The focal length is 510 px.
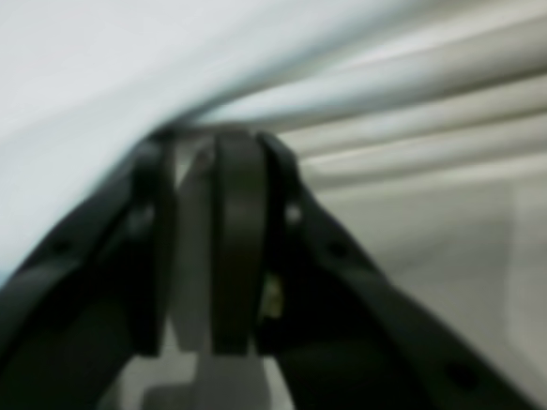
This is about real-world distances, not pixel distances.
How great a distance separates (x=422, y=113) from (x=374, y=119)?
11mm

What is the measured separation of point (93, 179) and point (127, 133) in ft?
0.043

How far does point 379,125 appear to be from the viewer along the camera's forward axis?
124 mm

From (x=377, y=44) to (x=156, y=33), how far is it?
0.170ft

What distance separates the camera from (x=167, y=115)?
0.114 m

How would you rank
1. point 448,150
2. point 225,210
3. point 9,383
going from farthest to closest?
point 448,150 → point 225,210 → point 9,383

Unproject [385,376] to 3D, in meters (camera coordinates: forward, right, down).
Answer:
(0.071, 0.015, 0.023)

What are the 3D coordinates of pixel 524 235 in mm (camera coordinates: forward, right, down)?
(133, 61, 7)

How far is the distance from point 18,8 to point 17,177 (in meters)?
0.041

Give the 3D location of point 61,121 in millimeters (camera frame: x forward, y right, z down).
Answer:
(113, -49, -19)

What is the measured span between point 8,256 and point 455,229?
0.107 metres

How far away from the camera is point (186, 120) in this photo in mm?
116

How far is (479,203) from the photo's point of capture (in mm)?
130

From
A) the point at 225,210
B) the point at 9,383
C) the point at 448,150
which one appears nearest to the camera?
the point at 9,383

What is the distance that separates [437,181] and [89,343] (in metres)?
0.088

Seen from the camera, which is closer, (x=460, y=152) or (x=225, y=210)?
(x=225, y=210)

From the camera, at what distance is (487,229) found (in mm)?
131

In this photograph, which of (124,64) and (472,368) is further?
(124,64)

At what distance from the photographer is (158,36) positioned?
0.389 ft

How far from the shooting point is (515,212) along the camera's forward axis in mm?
132

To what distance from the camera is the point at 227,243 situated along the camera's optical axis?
9.3 centimetres

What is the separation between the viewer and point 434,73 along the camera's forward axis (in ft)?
0.396
